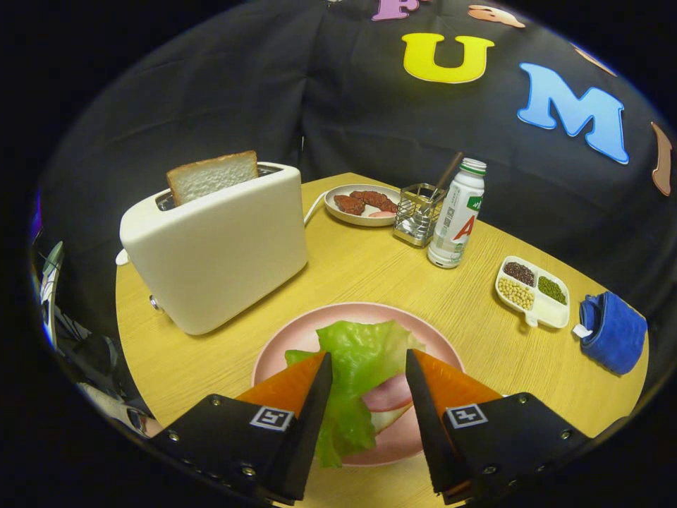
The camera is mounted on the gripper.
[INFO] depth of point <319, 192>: 657 millimeters
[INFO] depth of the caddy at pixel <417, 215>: 406 millimeters
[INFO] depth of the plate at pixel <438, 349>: 218 millimeters
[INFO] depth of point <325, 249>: 422 millimeters
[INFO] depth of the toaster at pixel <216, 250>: 218 millimeters
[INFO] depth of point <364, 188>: 605 millimeters
